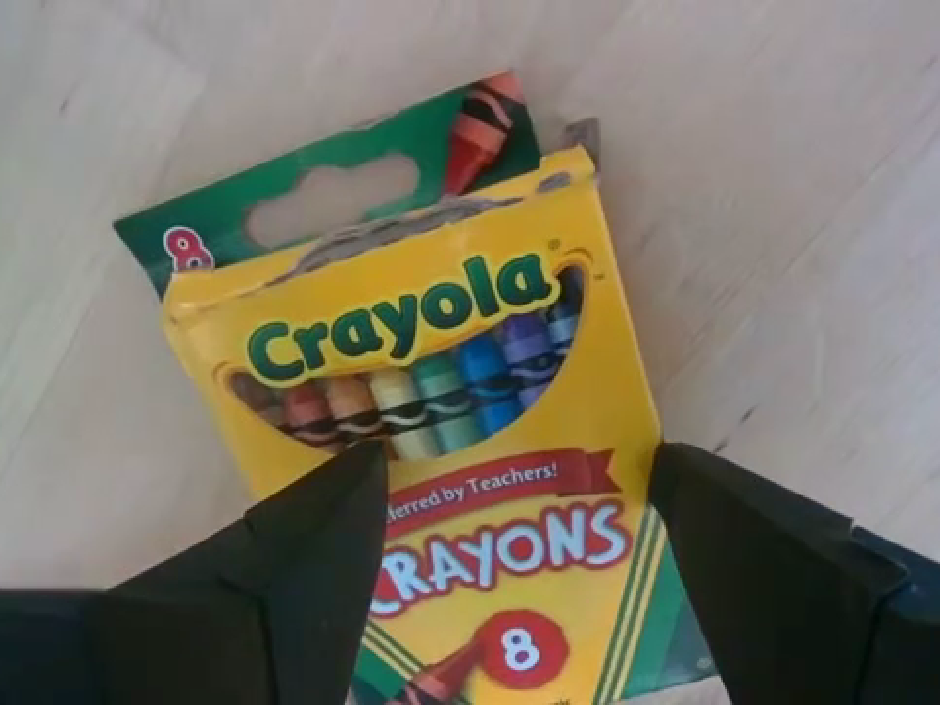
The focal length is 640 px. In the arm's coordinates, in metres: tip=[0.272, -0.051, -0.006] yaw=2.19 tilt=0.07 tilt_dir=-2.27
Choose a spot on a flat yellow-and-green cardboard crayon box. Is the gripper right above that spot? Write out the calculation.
Flat yellow-and-green cardboard crayon box: at (443, 461)
Spot straight below the gripper: (524, 469)
Error right in the picture ≈ -0.014 m
Error up in the picture ≈ 0.005 m
Picture right, in the arm's axes = (cos(yaw), sin(yaw)) = (cos(2.19), sin(2.19)) = (-0.580, 0.814)
Picture up, in the arm's axes = (-sin(yaw), cos(yaw)) = (-0.814, -0.580)
Move = error right · picture right + error up · picture up = -0.014 · (-0.580, 0.814) + 0.005 · (-0.814, -0.580) = (0.004, -0.014) m
New position = tip + move = (0.272, -0.051) + (0.004, -0.014) = (0.276, -0.065) m
Distance to move = √(0.004² + (-0.014)²) = 0.015 m
Lined up (within 0.02 m)? 0.015 < 0.02, so yes
